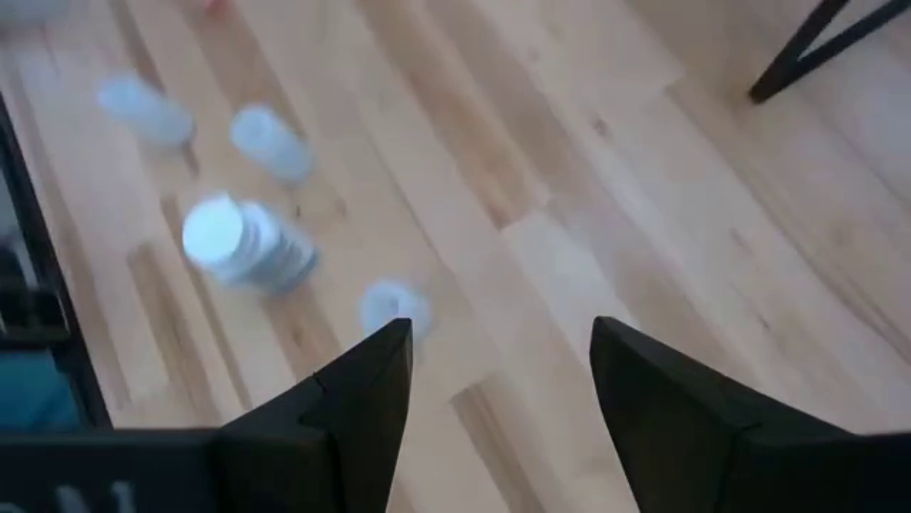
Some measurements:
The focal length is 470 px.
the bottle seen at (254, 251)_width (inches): 2.1
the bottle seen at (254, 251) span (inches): 3.5
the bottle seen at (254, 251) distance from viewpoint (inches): 11.2
